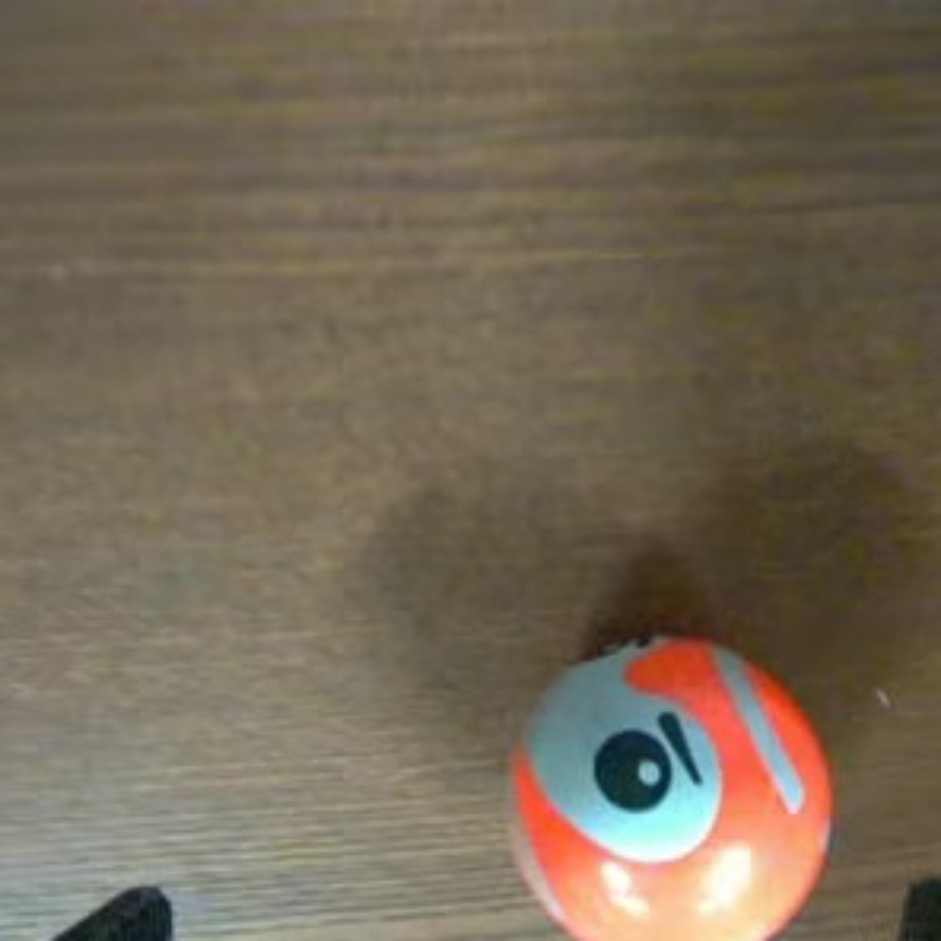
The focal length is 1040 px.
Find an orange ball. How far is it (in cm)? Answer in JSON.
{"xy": [669, 774], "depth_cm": 16.7}
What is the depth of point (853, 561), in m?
0.219
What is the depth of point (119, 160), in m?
0.213
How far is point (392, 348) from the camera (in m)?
0.216
